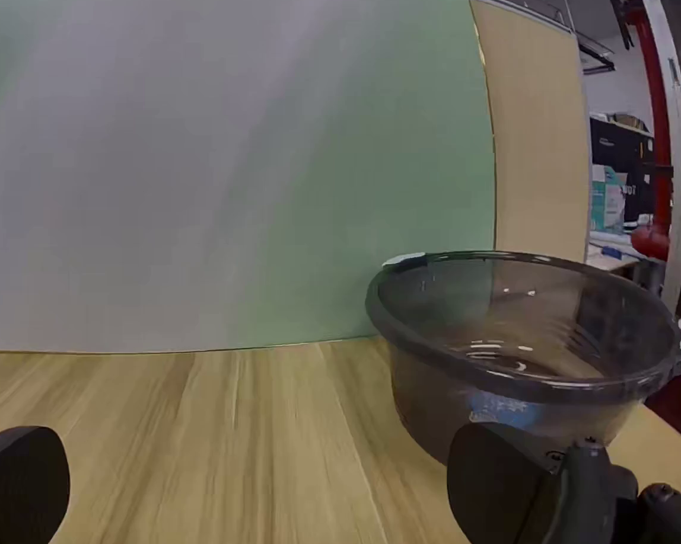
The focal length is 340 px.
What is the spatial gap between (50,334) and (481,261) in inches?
29.45

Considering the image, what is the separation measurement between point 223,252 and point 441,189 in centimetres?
37.6

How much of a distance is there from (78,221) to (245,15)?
432mm

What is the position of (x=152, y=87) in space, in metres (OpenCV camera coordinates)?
(-0.270, -0.287, 0.406)

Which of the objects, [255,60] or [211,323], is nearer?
[255,60]

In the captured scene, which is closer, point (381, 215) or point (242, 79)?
point (242, 79)

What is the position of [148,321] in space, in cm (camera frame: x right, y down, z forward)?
(-31.1, 8.4, 48.5)

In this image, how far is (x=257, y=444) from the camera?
1.082 ft

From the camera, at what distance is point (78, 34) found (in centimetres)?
34.2

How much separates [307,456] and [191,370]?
24.6 centimetres

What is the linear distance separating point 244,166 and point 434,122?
1.068 ft

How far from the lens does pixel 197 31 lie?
403 millimetres

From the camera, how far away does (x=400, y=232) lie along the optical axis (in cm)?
55.8

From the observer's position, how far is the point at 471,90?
0.536 metres

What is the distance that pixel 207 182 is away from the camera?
1.520 ft

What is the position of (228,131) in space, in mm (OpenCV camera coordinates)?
(-160, -211, 454)

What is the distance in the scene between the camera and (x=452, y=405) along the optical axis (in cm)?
26.8

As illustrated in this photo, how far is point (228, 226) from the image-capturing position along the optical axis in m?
0.486

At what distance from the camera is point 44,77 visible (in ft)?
1.120

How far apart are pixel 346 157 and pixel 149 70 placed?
0.339m

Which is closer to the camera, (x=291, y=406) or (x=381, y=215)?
(x=291, y=406)
